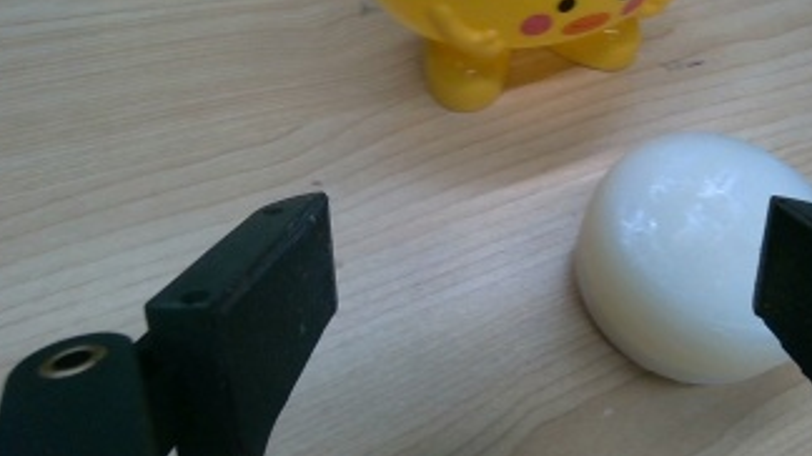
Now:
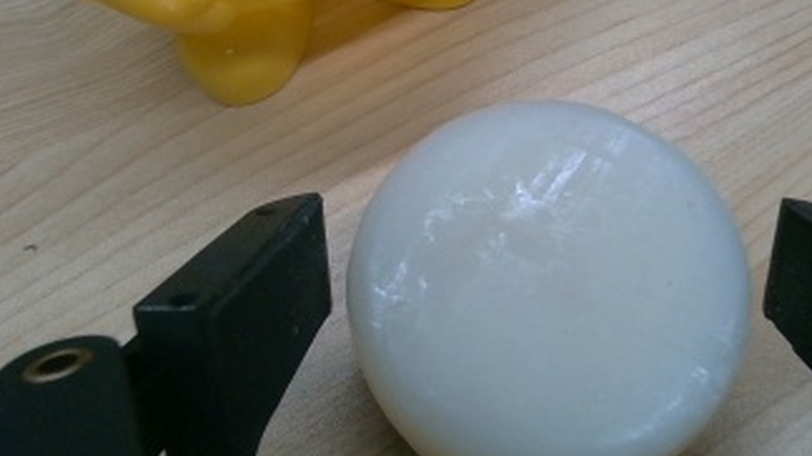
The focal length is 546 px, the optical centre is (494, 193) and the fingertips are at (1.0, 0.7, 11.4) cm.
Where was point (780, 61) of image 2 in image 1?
out of view
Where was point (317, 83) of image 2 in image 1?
[514, 106]
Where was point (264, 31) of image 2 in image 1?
[495, 64]
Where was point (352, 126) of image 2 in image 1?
[542, 138]
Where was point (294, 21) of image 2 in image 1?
[504, 60]
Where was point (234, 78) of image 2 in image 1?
[464, 92]
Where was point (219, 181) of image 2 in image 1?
[445, 161]
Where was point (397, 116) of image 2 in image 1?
[574, 137]
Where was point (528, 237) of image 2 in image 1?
[715, 209]
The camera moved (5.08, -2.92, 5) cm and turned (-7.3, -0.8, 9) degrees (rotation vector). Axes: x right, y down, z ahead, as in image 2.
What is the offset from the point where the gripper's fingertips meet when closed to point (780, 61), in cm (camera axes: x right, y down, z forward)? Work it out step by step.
In image 1: out of view, so can't triangulate
Depth ≈ 14.7 cm
Right of the camera = (x - centre x) × depth / focal length = (780 - 494) × 14.7 / 546 = 7.7 cm
Down from the camera = (y - centre y) × depth / focal length = (61 - 193) × 14.7 / 546 = -3.6 cm
Offset = (right, down, depth) - fingertips = (7.7, -3.6, 14.7) - (1.0, 0.7, 11.4) = (6.7, -4.3, 3.3) cm
Between the fingers? no
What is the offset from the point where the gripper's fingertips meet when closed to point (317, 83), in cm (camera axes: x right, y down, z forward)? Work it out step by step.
In image 1: (514, 106)
Lens distortion: small
Without the rotation = (514, 106) rotated by (7.3, 0.8, -9) degrees = (502, 30)
Shift in x = 502 - 317 = 185 px
Pixels from centre = 502 - 494 = 8 px
Depth = (focal length × move right - pixels from centre × move ahead) / shift = (546 × 5.08 - 8 × 5) / 185 = (2773.68 - 40) / 185 = 2733.68 / 185 = 14.8 cm
Right of the camera = (x - centre x) × depth / focal length = (317 - 494) × 14.8 / 546 = -4.8 cm
Down from the camera = (y - centre y) × depth / focal length = (83 - 193) × 14.8 / 546 = -3.0 cm
Offset = (right, down, depth) - fingertips = (-4.8, -3.0, 14.8) - (1.0, 0.7, 11.4) = (-5.8, -3.7, 3.4) cm
Between the fingers? no
